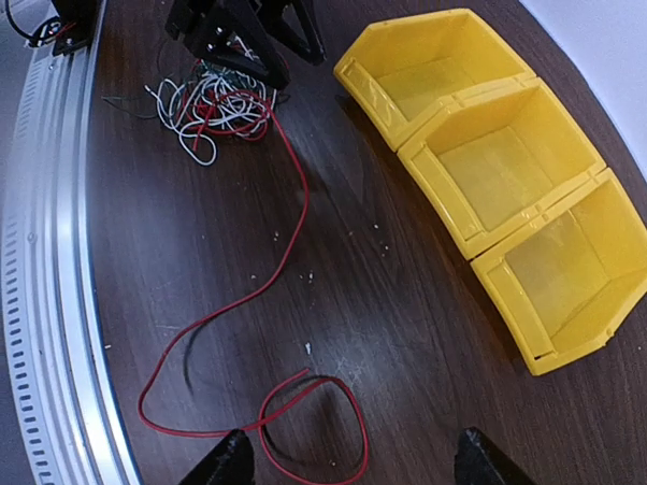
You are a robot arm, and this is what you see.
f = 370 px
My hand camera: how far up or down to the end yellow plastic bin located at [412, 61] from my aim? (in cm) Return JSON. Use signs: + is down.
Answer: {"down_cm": -14.2}
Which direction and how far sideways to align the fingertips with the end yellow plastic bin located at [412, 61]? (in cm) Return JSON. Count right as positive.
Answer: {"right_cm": 7.2}
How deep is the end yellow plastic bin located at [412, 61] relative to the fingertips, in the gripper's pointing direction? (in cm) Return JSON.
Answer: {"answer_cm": 38.5}
